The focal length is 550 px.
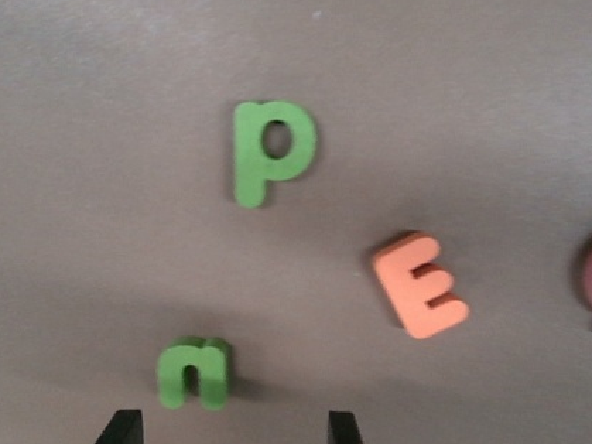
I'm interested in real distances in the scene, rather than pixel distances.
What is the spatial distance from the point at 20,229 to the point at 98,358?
53mm

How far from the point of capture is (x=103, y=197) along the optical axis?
180 millimetres

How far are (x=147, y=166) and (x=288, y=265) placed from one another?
0.057m

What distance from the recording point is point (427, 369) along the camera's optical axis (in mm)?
191

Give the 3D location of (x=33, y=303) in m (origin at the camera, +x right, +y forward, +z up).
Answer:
(-0.093, 0.188, -0.029)

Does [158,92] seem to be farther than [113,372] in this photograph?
No

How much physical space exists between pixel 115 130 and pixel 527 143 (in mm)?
130

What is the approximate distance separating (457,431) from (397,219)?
82 millimetres

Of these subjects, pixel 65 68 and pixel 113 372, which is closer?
pixel 65 68

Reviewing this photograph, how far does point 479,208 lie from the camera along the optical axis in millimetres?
179

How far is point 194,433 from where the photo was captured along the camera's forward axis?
0.198 meters

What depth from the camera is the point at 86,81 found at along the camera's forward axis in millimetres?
172

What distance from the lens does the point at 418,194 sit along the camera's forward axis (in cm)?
17.9

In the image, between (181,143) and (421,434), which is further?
(421,434)

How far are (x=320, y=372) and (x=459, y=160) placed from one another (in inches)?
3.37

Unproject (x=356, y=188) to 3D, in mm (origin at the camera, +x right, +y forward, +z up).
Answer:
(19, 178, 10)

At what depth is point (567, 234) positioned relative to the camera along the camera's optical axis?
18.1cm

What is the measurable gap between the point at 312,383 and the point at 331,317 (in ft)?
0.086

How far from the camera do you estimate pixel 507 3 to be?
16.7 cm

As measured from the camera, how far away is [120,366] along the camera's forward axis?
0.192 metres

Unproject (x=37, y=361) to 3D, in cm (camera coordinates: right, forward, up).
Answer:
(-9.5, 19.2, -5.1)
